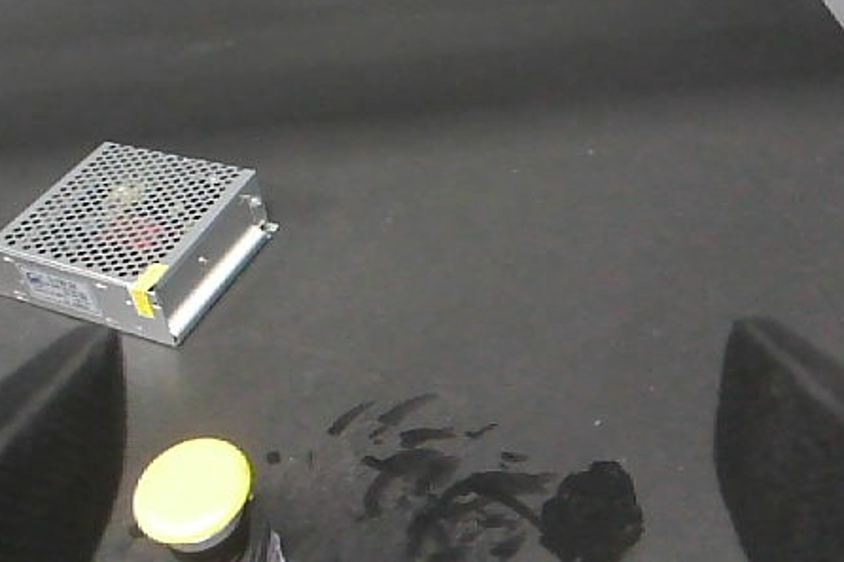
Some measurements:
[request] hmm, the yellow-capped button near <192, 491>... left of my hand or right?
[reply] left
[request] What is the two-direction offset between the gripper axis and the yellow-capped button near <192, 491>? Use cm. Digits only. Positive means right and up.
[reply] -7.5, -14.5
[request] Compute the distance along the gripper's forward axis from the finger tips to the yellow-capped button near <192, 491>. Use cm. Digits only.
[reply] 15.1
